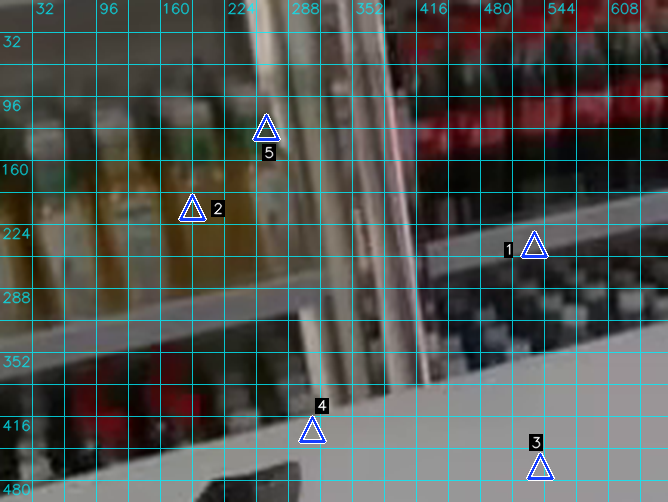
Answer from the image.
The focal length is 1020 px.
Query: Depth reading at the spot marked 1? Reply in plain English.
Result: Its depth is about 1170 millimetres.
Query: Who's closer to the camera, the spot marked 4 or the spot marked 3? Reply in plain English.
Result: The spot marked 3.
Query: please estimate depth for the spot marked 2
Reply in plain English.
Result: It's roughly 1086 millimetres from the lens.
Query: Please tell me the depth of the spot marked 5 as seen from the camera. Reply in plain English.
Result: The depth is 1090 millimetres.
